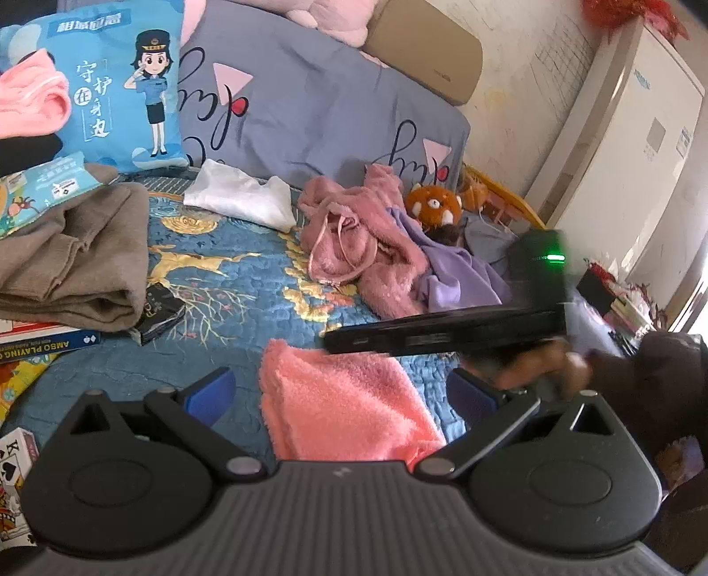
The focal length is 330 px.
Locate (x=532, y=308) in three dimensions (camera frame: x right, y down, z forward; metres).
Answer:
(0.139, 0.013, 0.208)

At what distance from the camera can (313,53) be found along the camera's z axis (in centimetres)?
64.0

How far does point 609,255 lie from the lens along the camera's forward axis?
2.772 feet

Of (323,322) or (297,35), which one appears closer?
(323,322)

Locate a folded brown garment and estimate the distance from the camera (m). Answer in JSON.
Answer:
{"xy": [75, 257], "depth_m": 0.249}

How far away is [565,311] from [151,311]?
35.7 cm

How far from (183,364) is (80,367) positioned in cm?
10.0

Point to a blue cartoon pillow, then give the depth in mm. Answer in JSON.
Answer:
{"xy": [120, 89], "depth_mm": 403}

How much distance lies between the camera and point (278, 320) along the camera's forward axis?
37.5 cm

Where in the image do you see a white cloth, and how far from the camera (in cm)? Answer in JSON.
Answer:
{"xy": [244, 200], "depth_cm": 54.1}

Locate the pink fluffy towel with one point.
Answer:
(345, 403)

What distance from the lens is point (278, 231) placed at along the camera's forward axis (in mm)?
577

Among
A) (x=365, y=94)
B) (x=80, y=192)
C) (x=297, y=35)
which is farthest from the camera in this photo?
(x=365, y=94)

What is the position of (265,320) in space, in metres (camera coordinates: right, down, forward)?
(-0.085, 0.035, 0.366)

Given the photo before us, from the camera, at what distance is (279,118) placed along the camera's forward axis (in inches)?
27.05

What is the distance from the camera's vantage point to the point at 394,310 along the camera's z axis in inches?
18.30

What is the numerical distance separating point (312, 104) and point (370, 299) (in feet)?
1.690

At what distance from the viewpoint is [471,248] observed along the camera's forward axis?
0.804 meters

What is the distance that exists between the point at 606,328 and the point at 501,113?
89.1 centimetres

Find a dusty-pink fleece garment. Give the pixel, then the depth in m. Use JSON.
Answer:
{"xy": [354, 253], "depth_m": 0.544}

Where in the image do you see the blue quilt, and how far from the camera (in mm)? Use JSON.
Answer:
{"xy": [230, 275], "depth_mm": 406}

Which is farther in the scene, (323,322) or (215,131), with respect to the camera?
(215,131)

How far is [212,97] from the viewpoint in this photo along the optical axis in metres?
0.616
